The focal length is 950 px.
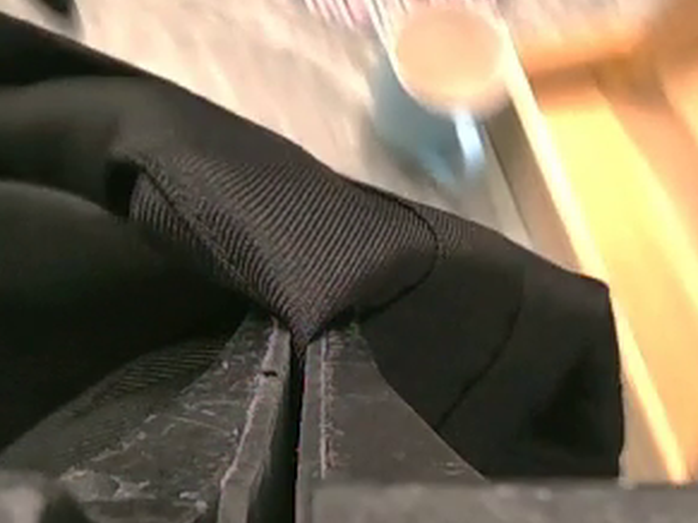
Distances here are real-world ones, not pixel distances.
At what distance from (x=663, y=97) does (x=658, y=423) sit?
0.888 feet

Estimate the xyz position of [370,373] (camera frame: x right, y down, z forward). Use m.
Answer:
(0.002, 0.012, 0.108)

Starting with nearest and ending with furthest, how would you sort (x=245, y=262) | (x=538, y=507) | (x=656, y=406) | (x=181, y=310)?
(x=538, y=507) < (x=245, y=262) < (x=181, y=310) < (x=656, y=406)

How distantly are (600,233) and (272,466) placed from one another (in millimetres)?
618

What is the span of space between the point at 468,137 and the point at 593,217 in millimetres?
149

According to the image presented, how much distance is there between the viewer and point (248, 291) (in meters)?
0.13

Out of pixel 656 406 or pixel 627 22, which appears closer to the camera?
pixel 656 406

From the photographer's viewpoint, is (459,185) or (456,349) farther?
(459,185)

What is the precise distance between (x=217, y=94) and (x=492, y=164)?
0.20 metres

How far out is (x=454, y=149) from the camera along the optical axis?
1.992 feet

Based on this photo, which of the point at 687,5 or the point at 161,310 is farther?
the point at 687,5

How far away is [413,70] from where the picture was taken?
0.60 metres

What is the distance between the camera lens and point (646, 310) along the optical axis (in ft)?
2.15

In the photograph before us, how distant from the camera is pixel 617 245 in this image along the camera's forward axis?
2.197 feet

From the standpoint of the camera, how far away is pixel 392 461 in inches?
3.27

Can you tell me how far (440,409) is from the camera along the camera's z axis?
0.543 feet

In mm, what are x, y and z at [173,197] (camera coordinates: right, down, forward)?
(-26, -10, 140)

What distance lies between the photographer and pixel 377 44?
696 mm

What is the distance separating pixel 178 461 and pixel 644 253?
0.63 metres

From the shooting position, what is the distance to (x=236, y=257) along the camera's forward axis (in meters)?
0.13

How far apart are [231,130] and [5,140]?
45mm

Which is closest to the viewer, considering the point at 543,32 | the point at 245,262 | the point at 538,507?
the point at 538,507

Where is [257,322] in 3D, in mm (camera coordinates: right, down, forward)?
(-12, 8, 128)
